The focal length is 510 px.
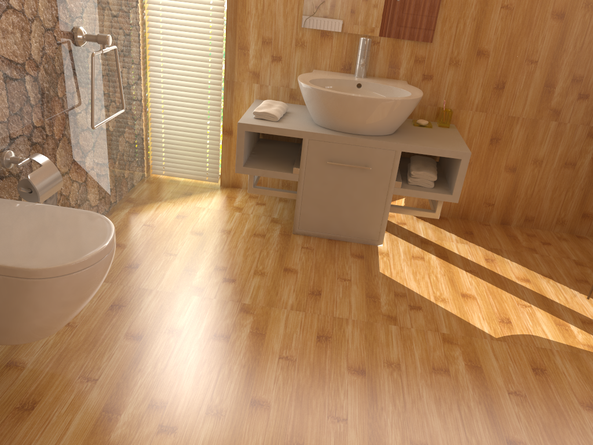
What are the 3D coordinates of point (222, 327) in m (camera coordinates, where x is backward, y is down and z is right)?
(-2.01, 0.41, -0.29)

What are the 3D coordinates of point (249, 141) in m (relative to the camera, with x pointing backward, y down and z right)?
(-2.72, -0.43, -0.25)

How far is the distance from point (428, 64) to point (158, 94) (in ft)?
5.06

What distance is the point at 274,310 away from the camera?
84.2 inches

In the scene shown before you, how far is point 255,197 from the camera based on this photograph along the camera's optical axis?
311cm

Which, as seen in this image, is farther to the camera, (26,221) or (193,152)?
(193,152)

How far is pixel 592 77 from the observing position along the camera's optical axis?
8.88ft

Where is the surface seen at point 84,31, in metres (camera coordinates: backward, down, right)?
(-2.14, -0.80, -0.88)

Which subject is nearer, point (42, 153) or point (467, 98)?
point (42, 153)

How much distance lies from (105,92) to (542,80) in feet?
7.39

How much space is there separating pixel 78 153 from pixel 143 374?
3.56 ft

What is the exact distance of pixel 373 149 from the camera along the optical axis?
2.50m

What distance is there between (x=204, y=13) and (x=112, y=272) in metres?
1.48

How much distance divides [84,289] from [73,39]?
1.19 metres

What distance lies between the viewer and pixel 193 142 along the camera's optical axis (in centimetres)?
310

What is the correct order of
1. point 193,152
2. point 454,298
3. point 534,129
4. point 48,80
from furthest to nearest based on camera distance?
point 193,152
point 534,129
point 454,298
point 48,80

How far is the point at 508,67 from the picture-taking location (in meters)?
2.73

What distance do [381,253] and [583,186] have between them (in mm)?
1309

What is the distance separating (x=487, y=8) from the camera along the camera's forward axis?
2616 millimetres

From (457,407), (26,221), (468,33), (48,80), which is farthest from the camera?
(468,33)

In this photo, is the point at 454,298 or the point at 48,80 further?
the point at 454,298

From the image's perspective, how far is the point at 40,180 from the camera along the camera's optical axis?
1.77 m

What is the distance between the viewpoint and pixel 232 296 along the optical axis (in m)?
2.19
